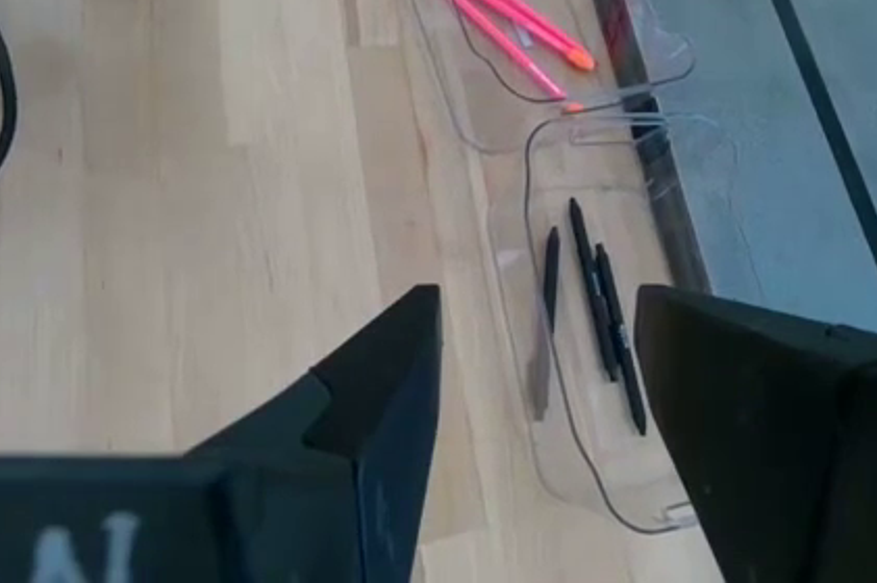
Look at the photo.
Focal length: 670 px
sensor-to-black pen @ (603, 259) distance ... 539 mm
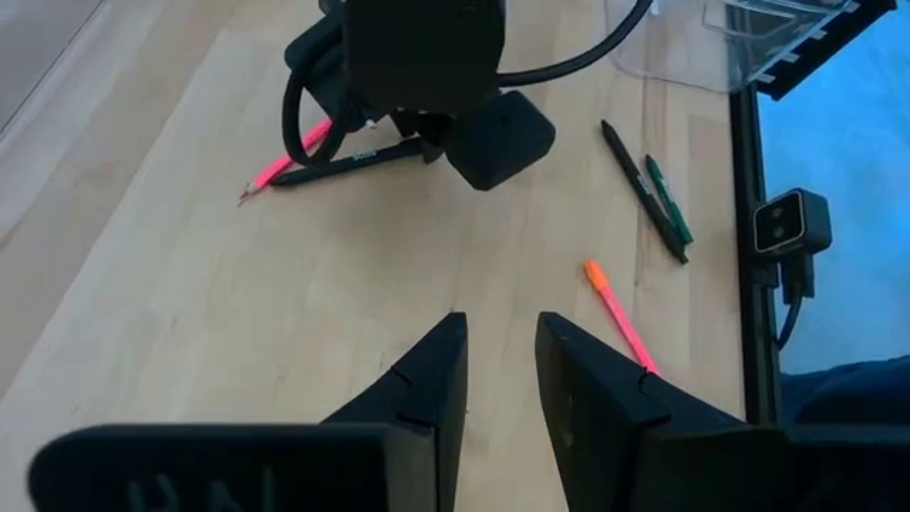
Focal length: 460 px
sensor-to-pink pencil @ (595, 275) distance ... 355 mm
